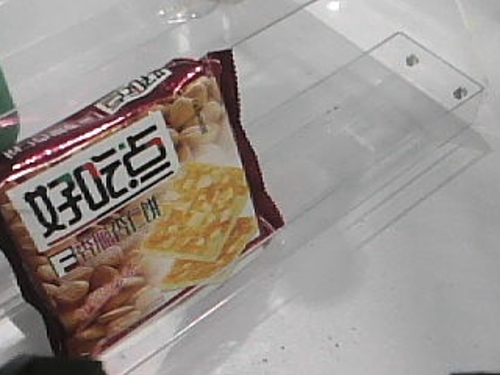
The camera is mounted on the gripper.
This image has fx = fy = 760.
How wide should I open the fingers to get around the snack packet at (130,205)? About 13.4 centimeters.
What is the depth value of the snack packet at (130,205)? 36.9 centimeters, roughly.
